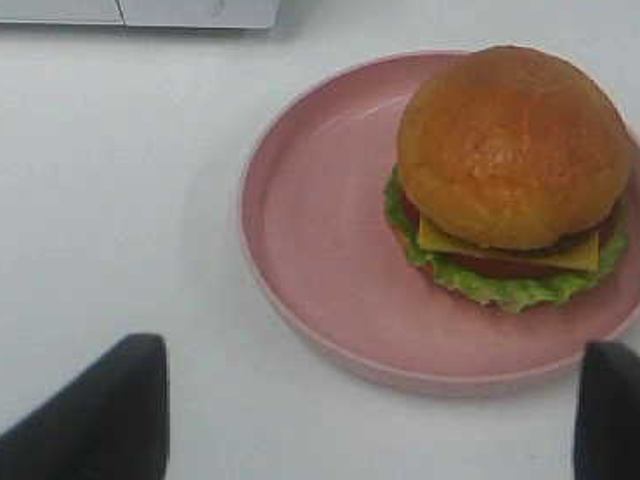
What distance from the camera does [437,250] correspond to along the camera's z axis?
0.375m

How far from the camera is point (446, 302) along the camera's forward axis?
0.401 meters

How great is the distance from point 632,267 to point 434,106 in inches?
4.82

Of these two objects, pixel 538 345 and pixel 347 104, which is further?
pixel 347 104

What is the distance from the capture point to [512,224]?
343mm

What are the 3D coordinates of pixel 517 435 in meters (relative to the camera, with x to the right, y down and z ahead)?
(0.082, 0.081, 0.362)

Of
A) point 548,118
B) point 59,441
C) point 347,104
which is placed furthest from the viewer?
point 347,104

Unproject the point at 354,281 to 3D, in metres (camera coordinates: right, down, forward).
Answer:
(0.017, 0.020, 0.416)

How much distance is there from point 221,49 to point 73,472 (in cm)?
46.6

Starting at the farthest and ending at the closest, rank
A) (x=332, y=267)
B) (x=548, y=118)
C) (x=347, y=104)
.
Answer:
(x=347, y=104)
(x=332, y=267)
(x=548, y=118)

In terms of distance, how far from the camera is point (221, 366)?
1.304 ft

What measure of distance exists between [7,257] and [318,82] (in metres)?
0.193

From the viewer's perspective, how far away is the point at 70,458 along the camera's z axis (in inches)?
3.54

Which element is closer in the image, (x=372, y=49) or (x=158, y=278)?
(x=158, y=278)

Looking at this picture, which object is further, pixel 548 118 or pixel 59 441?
pixel 548 118

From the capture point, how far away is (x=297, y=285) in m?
0.420

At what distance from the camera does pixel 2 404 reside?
0.398 m

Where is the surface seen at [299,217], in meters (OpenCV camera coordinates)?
(-0.011, -0.012, 0.443)

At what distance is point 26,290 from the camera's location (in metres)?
0.435

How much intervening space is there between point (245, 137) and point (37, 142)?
11.6 cm

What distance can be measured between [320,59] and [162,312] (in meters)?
0.190

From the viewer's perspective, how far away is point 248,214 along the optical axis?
426 millimetres

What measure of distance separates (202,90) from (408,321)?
0.202 metres
